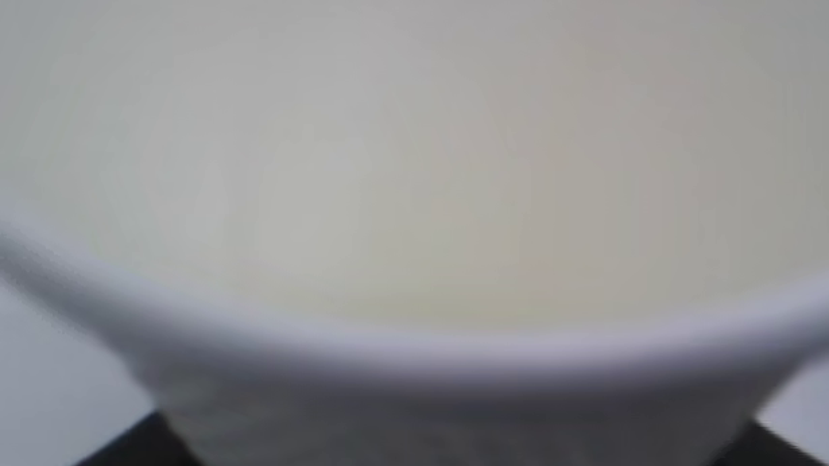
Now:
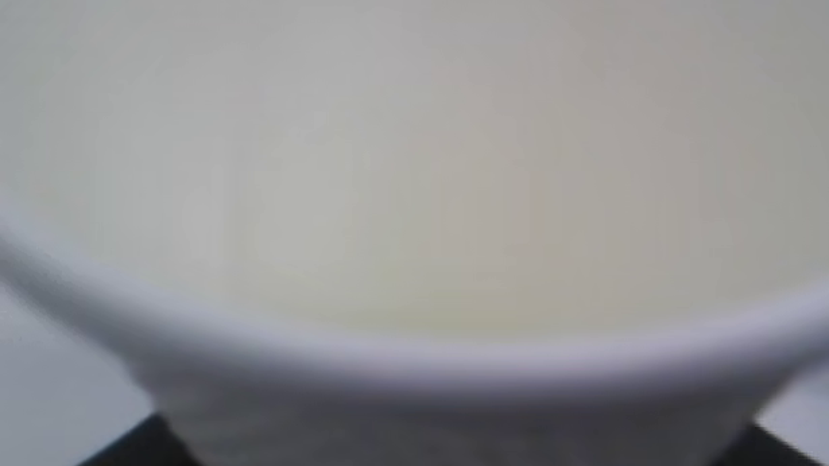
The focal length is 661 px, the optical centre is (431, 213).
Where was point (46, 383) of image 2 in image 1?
[26, 335]
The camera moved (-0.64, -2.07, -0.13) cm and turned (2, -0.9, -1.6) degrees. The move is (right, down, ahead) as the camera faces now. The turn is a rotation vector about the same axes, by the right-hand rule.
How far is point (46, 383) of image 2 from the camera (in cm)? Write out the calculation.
Same point in image 1: (26, 335)
Lens distortion: small
Without the rotation = (26, 335) rotated by (-2, 0.9, 1.6) degrees = (34, 347)
Parallax in y = 347 - 383 = -36 px
Pixels from centre = 347 - 213 = 134 px
Depth = (focal length * move down - pixels from centre * move ahead) / parallax = (661 * (-2.07) - 134 * (-0.13)) / (-36) = (-1368.27 - (-17.42)) / (-36) = -1350.85 / (-36) = 37.5 cm
